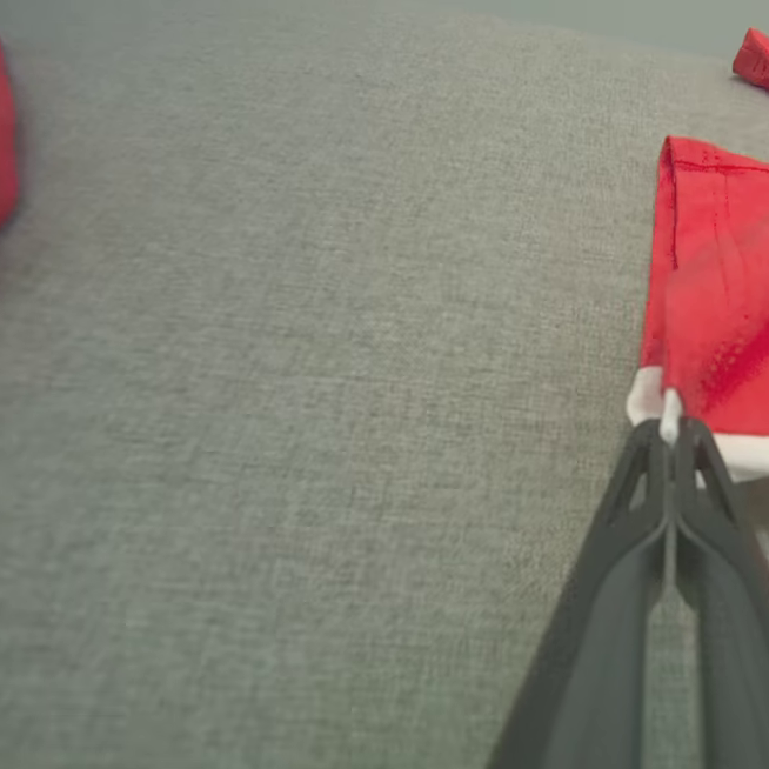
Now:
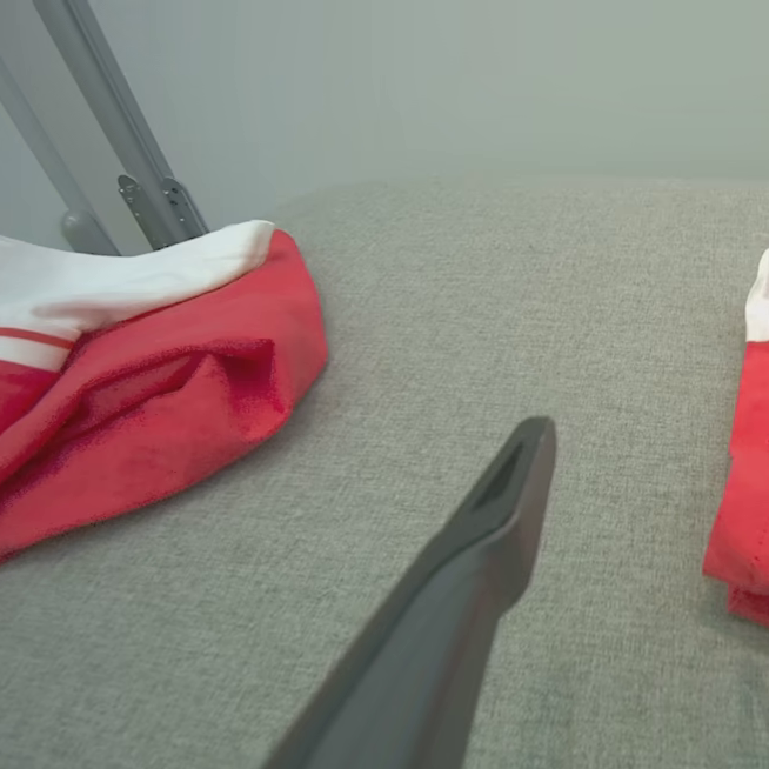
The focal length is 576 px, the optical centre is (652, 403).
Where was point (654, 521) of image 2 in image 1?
[519, 462]
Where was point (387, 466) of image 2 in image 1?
[98, 370]
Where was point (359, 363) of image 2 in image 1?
[70, 212]
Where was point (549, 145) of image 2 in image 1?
out of view
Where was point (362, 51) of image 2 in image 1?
out of view
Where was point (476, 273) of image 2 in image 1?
[275, 102]
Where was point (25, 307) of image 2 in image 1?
out of view
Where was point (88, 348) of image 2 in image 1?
out of view
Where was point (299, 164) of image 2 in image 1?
out of view
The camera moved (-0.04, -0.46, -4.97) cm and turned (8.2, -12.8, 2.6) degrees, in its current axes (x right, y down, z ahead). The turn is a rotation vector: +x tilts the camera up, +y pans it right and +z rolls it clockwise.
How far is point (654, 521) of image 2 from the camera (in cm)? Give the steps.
In image 1: (519, 462)
Lens distortion: small
With the camera's turn undone = (519, 462) rotated by (-8.2, 12.8, -2.6) degrees = (653, 548)
Parallax in y = 548 − 521 = 27 px
Pixels from centre = 548 − 403 = 145 px
Depth = (focal length × move down − pixels from centre × move ahead) ÷ parallax = (576 × (-0.46) − 145 × (-4.97)) ÷ 27 = (-264.96 − (-720.65)) ÷ 27 = 455.69 ÷ 27 = 16.9 cm
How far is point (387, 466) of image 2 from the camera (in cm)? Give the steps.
In image 1: (98, 370)
Lens distortion: too large to triangulate
Depth by eye ≈ 18.7 cm
